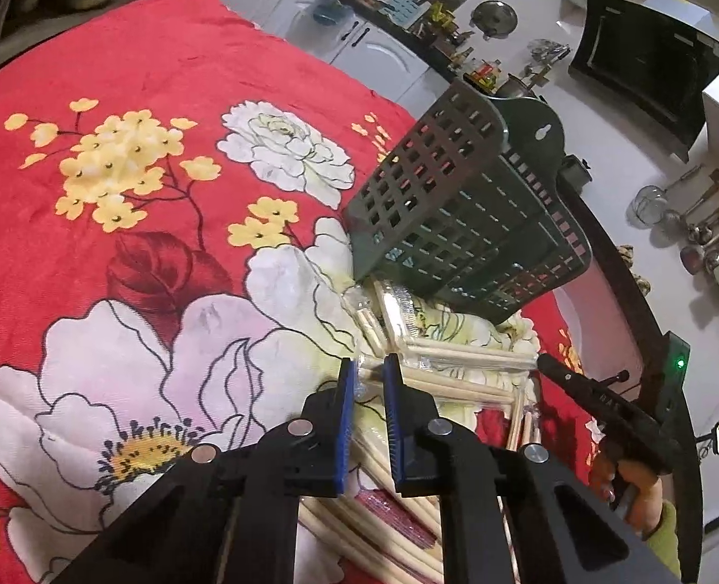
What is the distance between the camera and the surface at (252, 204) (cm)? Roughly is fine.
Roughly 16 centimeters.
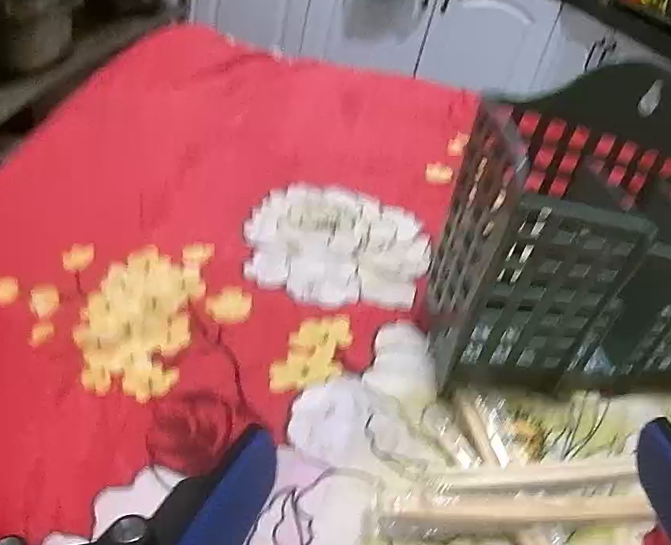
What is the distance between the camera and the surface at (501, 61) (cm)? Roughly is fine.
Roughly 151 centimeters.
